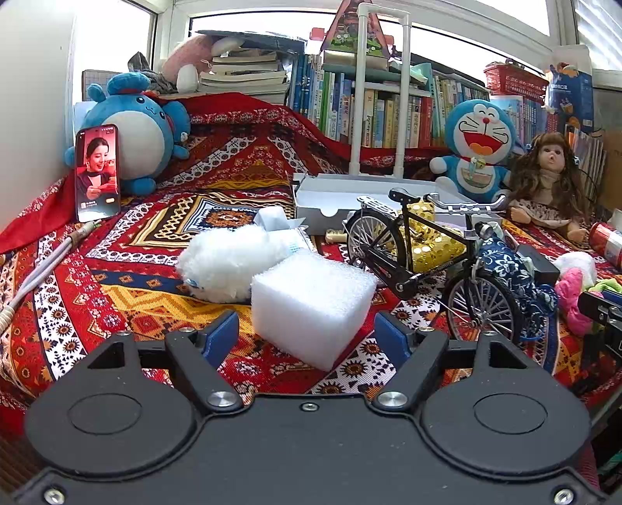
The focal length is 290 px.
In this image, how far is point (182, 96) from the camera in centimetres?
50.1

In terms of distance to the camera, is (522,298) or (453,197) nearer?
(522,298)

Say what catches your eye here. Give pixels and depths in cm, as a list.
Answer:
- white foam block [311,307]: 15.3 cm
- blue floral cloth [513,279]: 19.0 cm

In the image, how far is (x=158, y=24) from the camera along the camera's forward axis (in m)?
0.60

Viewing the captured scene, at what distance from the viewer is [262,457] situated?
0.139 ft

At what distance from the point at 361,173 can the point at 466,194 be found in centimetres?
25.5

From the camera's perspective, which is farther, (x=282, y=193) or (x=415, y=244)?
(x=282, y=193)

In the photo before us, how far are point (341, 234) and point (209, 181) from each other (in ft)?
1.16

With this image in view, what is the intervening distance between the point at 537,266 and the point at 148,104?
0.66 meters

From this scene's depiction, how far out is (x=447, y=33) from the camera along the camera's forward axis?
67.1cm

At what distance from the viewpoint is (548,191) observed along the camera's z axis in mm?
451

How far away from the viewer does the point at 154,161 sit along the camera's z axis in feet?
1.59

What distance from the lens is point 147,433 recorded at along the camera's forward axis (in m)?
0.04

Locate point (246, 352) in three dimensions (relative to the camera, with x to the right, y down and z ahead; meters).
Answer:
(-0.040, 0.069, 0.176)

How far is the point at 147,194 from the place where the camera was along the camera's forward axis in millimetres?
493

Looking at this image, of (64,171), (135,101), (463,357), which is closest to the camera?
(463,357)

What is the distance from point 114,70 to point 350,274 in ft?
2.40

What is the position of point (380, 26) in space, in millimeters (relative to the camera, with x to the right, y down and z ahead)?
(185, -570, 583)
